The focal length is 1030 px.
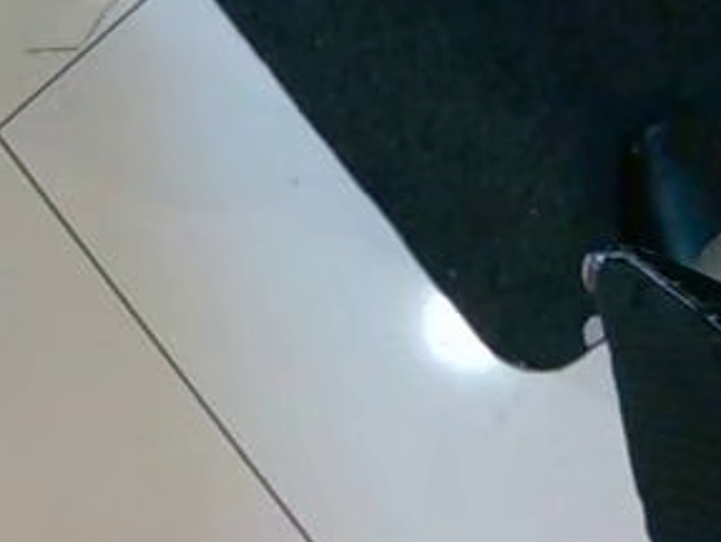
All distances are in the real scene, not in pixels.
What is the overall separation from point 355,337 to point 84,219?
19.8cm

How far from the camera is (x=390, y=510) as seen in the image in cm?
69.9

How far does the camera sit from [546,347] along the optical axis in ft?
2.195

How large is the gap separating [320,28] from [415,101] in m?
0.075

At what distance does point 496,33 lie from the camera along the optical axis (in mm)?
622

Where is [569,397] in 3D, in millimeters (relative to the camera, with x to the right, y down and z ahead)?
(129, 78, 679)

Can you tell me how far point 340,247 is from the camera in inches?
26.35

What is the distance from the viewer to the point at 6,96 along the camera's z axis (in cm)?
66.7

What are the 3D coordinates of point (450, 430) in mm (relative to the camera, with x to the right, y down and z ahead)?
(56, 101, 688)

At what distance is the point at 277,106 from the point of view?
65.3cm

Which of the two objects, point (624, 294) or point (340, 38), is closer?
point (624, 294)

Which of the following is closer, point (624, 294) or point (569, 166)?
point (624, 294)

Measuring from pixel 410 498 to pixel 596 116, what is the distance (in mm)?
273

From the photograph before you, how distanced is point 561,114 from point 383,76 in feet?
0.359

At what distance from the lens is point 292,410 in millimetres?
691

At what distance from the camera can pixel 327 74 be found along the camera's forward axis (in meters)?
0.638

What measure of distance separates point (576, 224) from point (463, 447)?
0.534 ft

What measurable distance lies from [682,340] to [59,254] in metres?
0.630

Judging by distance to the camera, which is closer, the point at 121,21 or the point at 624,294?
the point at 624,294

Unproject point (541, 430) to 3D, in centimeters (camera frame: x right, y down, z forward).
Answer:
(11.2, 9.9, 68.4)

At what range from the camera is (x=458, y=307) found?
67.0 centimetres
